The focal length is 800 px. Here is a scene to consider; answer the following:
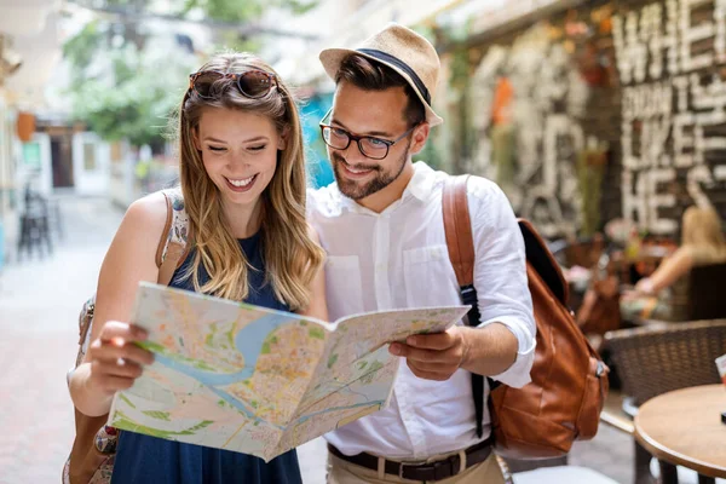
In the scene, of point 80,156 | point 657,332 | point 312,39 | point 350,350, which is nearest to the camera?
point 350,350

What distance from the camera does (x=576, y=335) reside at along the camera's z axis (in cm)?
202

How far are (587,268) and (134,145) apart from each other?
65.7ft

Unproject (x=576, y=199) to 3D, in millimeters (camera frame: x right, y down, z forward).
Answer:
(2142, -431, 7977)

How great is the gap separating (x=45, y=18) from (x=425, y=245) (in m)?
8.33

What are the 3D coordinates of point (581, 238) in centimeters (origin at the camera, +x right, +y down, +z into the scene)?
(210, -3, 763)

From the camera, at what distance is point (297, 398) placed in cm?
126

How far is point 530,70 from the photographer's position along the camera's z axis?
8.69 meters

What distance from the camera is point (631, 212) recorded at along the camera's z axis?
7195mm

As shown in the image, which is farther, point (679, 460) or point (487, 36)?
point (487, 36)

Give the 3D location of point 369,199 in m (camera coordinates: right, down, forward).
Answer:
(0.02, -0.11, 1.96)

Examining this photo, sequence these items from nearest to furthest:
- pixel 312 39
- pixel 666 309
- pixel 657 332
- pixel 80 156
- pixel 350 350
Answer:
pixel 350 350 → pixel 657 332 → pixel 666 309 → pixel 312 39 → pixel 80 156

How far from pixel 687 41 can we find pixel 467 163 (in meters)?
4.39

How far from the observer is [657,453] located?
213 cm

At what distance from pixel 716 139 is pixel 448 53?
16.3ft

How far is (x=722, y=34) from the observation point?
5.99m

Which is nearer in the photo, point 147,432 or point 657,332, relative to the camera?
point 147,432

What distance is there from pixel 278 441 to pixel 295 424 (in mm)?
40

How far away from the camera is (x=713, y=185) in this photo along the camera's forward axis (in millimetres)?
6199

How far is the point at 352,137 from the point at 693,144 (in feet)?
17.4

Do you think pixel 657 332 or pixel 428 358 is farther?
pixel 657 332

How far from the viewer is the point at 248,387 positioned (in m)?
1.23

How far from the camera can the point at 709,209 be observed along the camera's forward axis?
5703 mm
